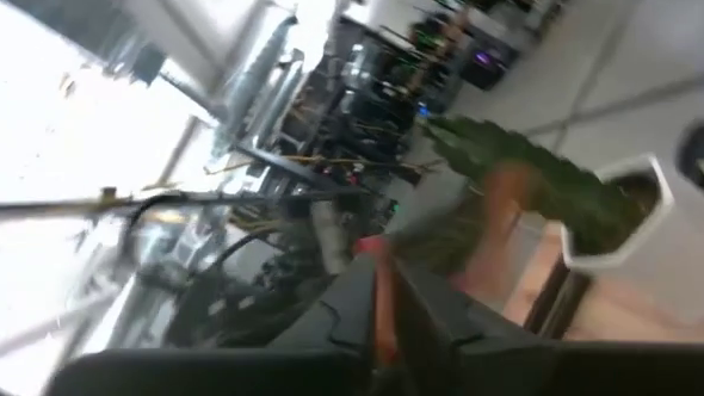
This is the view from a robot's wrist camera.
1. How far off is the spot at pixel (588, 42) from whoever took this picture? Use a full sentence.
Measured from the camera, the spot at pixel (588, 42) is 10.2 feet away.
2. How far is the spot at pixel (547, 74) from where the picture was taken? Use a full sentence.
The range from the camera to the spot at pixel (547, 74) is 11.8 feet.
3. By what amount is the spot at pixel (8, 340) deeper than the spot at pixel (652, 184)? Use a full sentence.
The spot at pixel (8, 340) sits deeper in the scene than the spot at pixel (652, 184), by 8.4 feet.
4. Say the depth of the spot at pixel (62, 292). Use a full sentence.
The spot at pixel (62, 292) has a depth from the camera of 10.8 feet.
